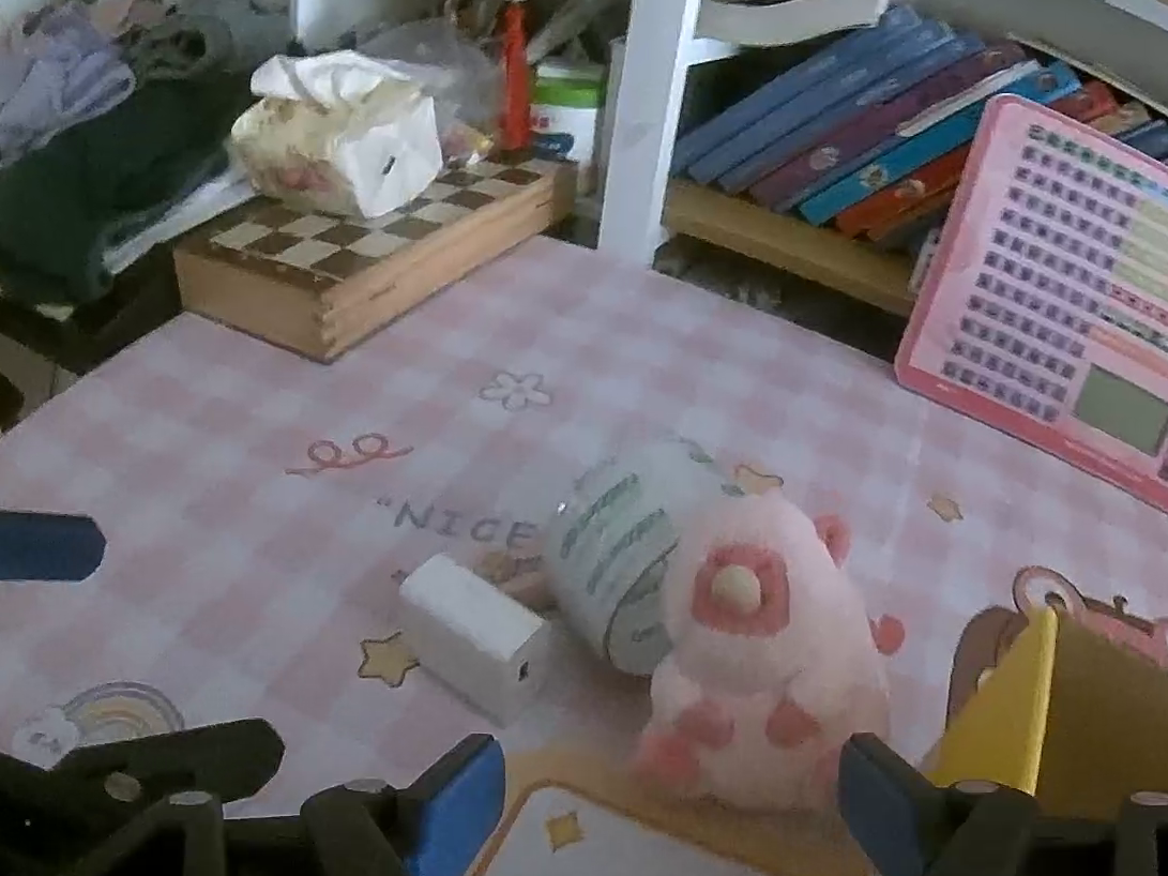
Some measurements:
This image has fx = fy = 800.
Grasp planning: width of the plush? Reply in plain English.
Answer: The breadth of the plush is about 6.9 cm.
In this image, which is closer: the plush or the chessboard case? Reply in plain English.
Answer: For the plush versus the chessboard case, closer to the camera is the plush.
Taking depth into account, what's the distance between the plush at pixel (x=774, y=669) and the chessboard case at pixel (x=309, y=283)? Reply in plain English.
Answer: The real-world distance between the plush at pixel (x=774, y=669) and the chessboard case at pixel (x=309, y=283) is approximately 33.3 cm.
